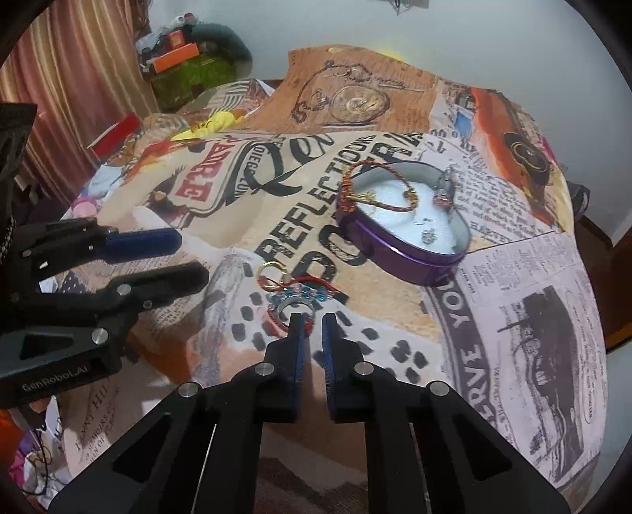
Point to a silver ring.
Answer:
(294, 308)

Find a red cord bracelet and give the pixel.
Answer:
(276, 324)

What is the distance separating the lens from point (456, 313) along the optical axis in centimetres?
13.9

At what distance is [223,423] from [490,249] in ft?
0.722

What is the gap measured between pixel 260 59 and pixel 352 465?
1841mm

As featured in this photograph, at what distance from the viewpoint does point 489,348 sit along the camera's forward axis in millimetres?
120

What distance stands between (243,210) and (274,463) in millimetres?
192

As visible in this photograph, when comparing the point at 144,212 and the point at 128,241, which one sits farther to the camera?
the point at 144,212

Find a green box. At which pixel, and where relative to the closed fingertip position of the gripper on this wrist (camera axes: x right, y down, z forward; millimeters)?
(185,79), offset (-731, -1118, 885)

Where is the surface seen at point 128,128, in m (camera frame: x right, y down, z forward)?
(-0.838, -0.623, 0.783)

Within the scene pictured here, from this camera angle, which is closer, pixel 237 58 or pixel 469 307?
pixel 469 307

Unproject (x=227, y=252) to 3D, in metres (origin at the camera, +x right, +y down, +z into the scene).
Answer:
(-0.058, -0.006, 0.168)

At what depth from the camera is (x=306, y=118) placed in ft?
1.473

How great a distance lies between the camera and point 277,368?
0.259 feet

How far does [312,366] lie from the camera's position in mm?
120

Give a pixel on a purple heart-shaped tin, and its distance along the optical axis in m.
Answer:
[407, 257], 0.145 m

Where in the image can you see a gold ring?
[273, 272]

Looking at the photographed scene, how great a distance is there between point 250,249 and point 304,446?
0.413ft

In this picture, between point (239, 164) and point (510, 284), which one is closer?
point (510, 284)

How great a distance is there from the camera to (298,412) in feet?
0.222

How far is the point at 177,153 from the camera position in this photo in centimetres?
27.9

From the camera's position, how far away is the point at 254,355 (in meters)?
0.127
